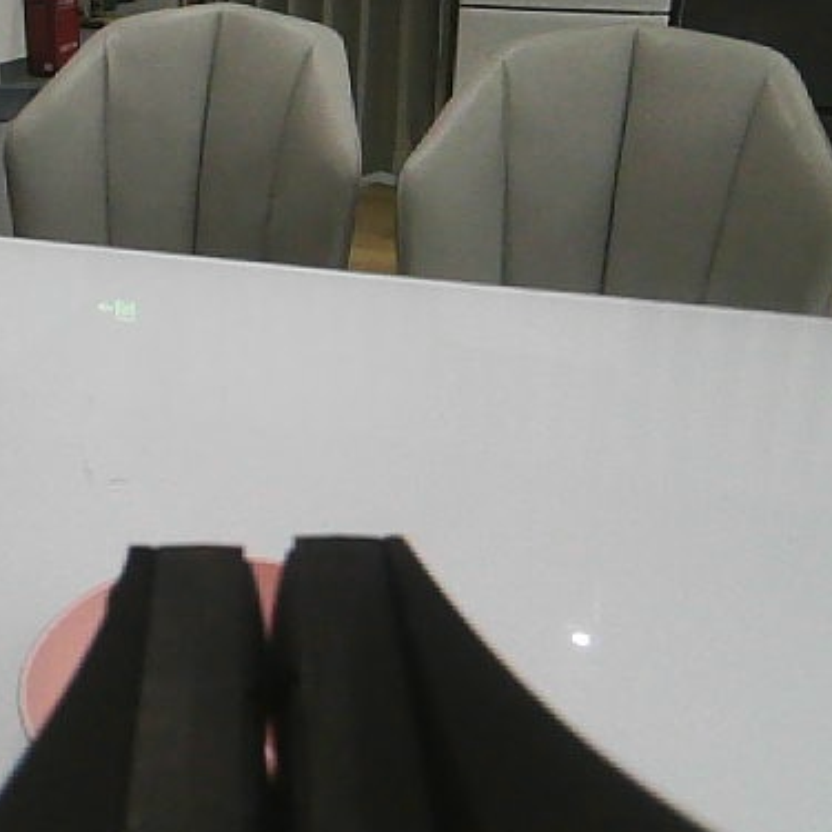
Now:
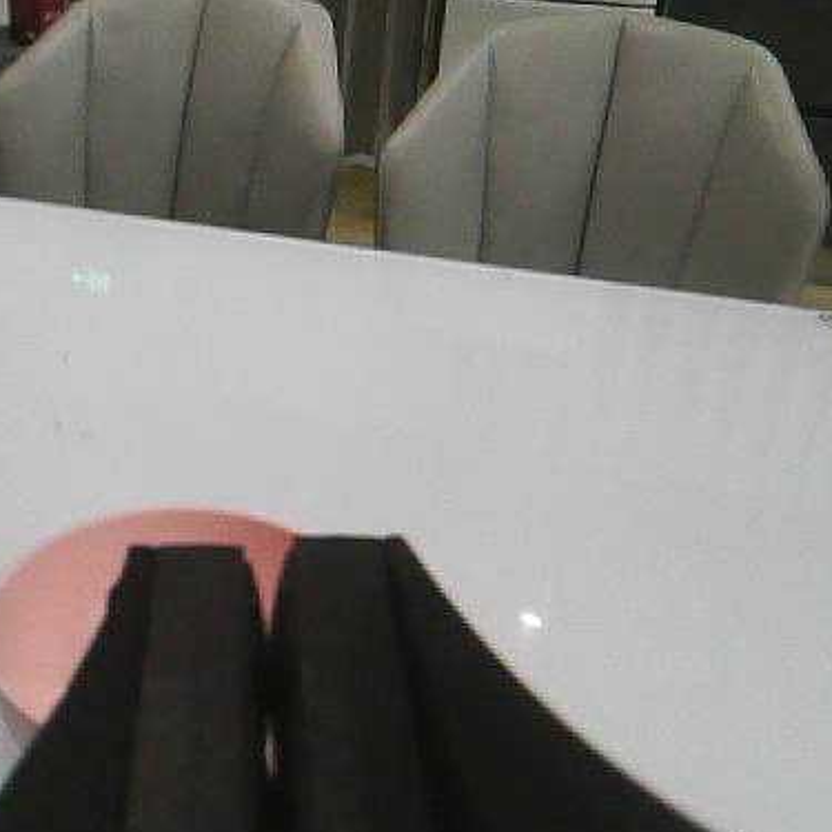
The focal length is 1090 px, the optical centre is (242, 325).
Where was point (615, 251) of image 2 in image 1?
[640, 266]
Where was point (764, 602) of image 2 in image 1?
[806, 629]
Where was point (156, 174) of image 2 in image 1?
[176, 206]
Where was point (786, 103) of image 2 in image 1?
[806, 109]
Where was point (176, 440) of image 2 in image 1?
[206, 481]
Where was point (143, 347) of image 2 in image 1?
[170, 386]
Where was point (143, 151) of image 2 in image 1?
[162, 183]
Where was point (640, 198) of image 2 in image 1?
[662, 210]
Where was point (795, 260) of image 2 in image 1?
[823, 267]
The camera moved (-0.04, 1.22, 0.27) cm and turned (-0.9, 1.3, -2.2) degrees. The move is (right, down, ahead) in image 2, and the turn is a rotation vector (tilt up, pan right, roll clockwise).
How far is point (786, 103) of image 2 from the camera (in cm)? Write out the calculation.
Same point in image 1: (806, 109)
Lens distortion: small
With the camera's turn undone = (806, 109) rotated by (0.9, -1.3, 2.2) degrees = (785, 115)
Shift in y = 115 - 103 = 12 px
Pixels from centre = 115 - 325 = -210 px
Depth = (focal length * move down - pixels from centre * move ahead) / shift = (1090 * 1.22 - (-210) * 0.27) / 12 = (1329.8 - (-56.7)) / 12 = 1386.5 / 12 = 115.5 cm
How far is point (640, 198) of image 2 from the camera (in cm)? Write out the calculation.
Same point in image 1: (662, 210)
Lens distortion: small
With the camera's turn undone = (662, 210) rotated by (0.9, -1.3, 2.2) degrees = (639, 209)
Shift in y = 209 - 198 = 11 px
Pixels from centre = 209 - 325 = -116 px
Depth = (focal length * move down - pixels from centre * move ahead) / shift = (1090 * 1.22 - (-116) * 0.27) / 11 = (1329.8 - (-31.32)) / 11 = 1361.12 / 11 = 123.7 cm
